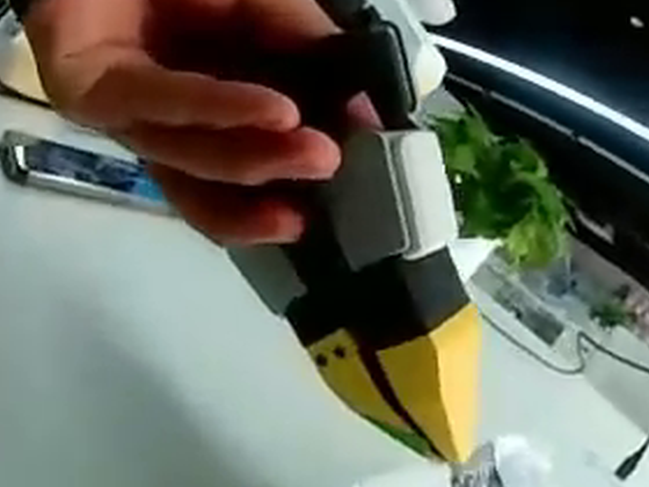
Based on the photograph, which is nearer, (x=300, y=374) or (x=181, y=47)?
(x=181, y=47)

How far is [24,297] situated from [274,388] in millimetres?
127

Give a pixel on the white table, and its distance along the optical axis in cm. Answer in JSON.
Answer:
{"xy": [24, 430], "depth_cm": 12.5}

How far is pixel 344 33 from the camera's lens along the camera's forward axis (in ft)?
0.436

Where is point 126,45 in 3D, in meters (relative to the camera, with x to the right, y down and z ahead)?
(-0.059, -0.060, 0.129)

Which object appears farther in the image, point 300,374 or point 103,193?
point 103,193

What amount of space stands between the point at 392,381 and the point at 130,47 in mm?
123

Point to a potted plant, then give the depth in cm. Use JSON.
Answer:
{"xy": [506, 193], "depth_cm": 81.7}

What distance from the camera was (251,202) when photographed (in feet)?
0.432

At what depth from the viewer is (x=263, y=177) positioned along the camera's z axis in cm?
12.0

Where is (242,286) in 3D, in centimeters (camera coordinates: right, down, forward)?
(-5.5, 2.7, 32.3)

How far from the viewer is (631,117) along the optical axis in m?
3.343

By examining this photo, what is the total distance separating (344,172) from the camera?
12.5 cm

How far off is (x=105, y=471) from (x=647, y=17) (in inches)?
132.91

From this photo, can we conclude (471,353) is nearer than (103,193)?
Yes

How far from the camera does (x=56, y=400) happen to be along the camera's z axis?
0.474 ft

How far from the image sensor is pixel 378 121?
0.431 ft

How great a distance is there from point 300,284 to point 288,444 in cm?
8.8

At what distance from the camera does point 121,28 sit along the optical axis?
0.127 metres
